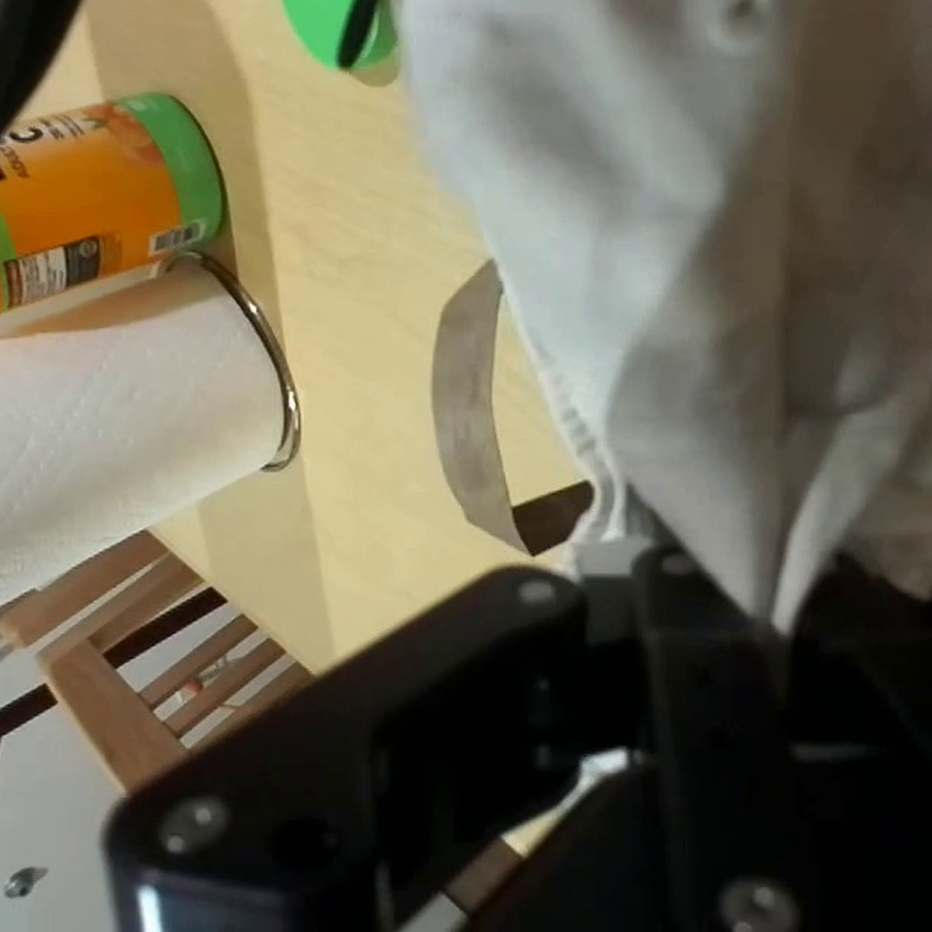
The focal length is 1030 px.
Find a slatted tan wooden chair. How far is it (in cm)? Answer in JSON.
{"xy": [110, 712], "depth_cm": 98.4}
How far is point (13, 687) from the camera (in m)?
1.66
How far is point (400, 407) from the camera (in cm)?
54.9
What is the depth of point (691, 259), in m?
0.12
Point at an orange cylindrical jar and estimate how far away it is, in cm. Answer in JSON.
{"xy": [93, 209], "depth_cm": 53.2}
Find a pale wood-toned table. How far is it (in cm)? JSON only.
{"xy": [338, 302], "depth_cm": 55.1}
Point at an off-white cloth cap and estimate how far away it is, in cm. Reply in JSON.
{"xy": [730, 219], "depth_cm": 12.1}
